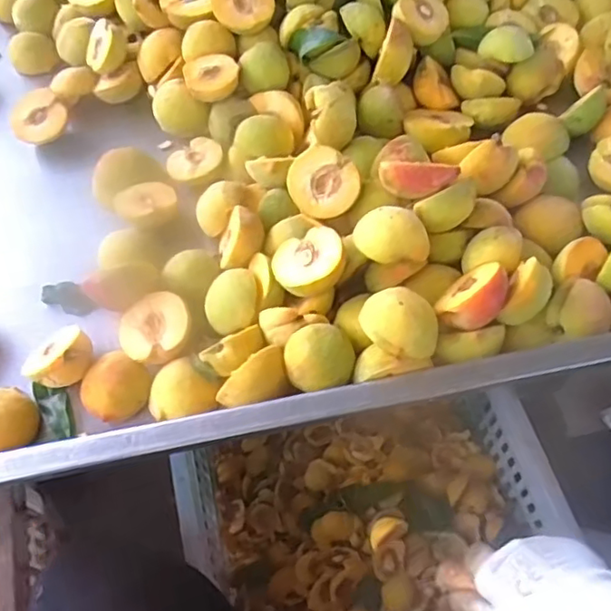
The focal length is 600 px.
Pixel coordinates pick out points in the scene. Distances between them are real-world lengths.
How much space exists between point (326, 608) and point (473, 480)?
7.86 inches

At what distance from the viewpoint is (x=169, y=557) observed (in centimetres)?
52.9

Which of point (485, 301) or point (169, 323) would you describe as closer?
point (485, 301)

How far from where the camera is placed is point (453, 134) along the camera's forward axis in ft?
1.851

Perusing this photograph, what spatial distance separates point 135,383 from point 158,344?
36mm

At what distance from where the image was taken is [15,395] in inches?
18.96

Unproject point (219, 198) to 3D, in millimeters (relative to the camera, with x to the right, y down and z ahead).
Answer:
(-77, -96, 533)

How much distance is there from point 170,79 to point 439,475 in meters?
0.500

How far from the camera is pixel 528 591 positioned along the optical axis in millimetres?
374

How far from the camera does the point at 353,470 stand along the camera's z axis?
2.176 feet

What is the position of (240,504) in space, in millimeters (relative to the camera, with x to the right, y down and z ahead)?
(-73, 225, 673)

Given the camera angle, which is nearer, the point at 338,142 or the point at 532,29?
the point at 338,142

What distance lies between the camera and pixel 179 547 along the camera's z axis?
21.22 inches

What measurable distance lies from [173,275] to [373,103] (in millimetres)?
258

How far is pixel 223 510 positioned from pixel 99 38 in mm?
538

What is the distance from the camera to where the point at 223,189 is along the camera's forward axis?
531 mm

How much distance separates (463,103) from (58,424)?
489 millimetres

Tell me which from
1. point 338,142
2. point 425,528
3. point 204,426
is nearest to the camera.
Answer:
point 204,426

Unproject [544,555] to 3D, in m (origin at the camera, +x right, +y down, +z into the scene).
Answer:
(0.156, 0.163, 0.389)

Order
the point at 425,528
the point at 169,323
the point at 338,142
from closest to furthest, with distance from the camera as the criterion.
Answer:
the point at 169,323
the point at 338,142
the point at 425,528

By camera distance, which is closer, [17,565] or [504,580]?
[504,580]

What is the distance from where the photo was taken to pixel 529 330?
46.8 centimetres

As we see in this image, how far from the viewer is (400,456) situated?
66.5 cm
